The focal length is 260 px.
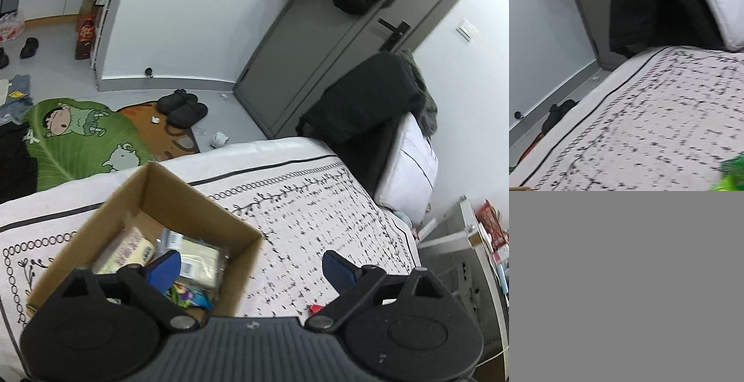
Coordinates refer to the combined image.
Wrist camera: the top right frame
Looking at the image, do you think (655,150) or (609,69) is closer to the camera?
(655,150)

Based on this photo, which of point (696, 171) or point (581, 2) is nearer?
point (696, 171)

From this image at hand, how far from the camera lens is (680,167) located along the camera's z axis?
13.44 inches

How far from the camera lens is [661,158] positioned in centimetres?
36.7

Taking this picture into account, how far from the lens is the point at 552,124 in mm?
1290

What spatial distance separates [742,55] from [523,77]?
1221 mm

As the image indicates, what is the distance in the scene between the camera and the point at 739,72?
1.522ft

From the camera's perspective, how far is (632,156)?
39.0cm

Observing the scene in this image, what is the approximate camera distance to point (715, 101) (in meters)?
0.425

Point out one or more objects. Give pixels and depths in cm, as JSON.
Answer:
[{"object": "green packet", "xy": [726, 189], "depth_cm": 25.7}]

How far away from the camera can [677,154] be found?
35.9cm

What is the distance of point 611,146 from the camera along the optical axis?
42.5 centimetres

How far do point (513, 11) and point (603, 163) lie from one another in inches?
47.14

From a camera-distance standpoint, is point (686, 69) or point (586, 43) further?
point (586, 43)

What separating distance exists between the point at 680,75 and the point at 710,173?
0.827ft

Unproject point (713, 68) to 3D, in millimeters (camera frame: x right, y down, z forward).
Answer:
(173, -59, 502)

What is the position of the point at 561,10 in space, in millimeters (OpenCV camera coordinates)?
(-398, -528, 1496)

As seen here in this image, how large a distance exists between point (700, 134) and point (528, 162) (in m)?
0.320
